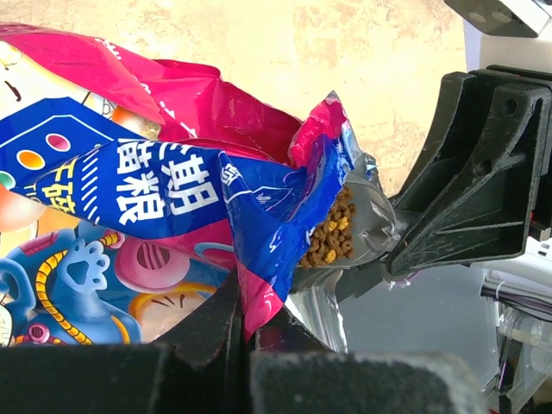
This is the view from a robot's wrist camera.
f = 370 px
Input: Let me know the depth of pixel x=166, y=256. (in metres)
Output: 0.168 metres
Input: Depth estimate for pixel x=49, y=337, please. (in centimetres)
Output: 17.3 centimetres
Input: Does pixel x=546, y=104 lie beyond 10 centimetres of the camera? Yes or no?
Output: yes
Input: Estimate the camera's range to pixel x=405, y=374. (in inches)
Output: 1.3 inches
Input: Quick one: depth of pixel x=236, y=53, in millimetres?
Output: 425 millimetres
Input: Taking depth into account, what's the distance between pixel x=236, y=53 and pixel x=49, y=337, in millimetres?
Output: 352 millimetres
